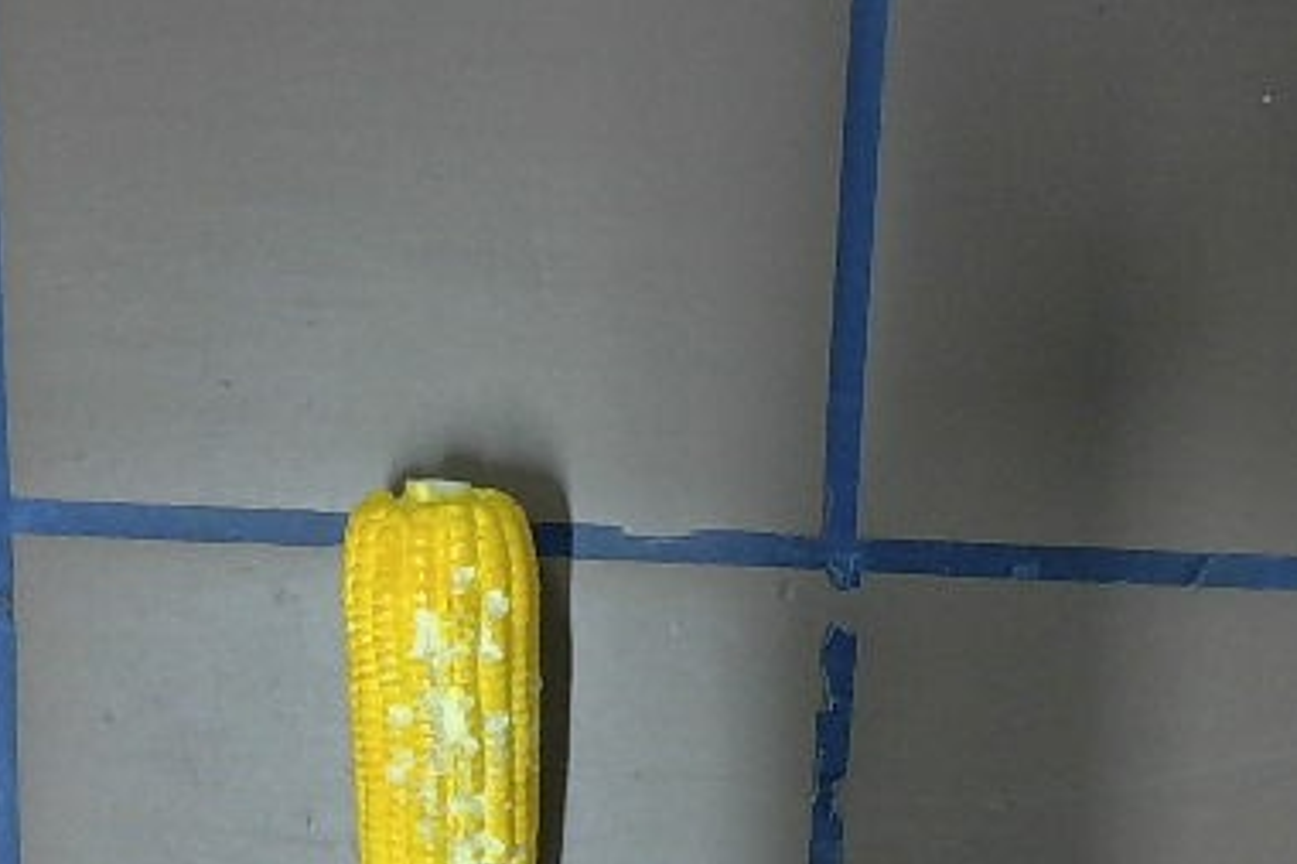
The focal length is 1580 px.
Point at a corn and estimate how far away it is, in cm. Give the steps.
Pixel: (438, 558)
Edges: (360, 804), (537, 804)
Size in the image = 537 - 360 = 177 px
Real size ≈ 4.6 cm
Depth = focal length * real size / size in the image = 1580 * 4.6 / 177 = 41.1 cm
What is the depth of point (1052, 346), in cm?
44.0
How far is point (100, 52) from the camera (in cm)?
42.1
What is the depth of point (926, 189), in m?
0.432
